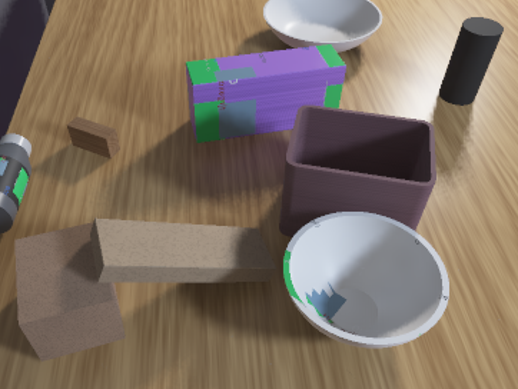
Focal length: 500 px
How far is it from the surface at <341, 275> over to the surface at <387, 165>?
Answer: 127 mm
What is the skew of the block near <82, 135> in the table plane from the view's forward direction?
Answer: 67°
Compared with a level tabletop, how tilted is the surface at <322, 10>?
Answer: 39°
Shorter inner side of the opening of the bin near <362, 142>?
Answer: 77 mm
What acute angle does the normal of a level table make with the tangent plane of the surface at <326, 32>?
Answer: 90°
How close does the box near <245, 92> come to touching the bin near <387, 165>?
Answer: 73 mm
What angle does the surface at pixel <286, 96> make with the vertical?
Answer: 0°
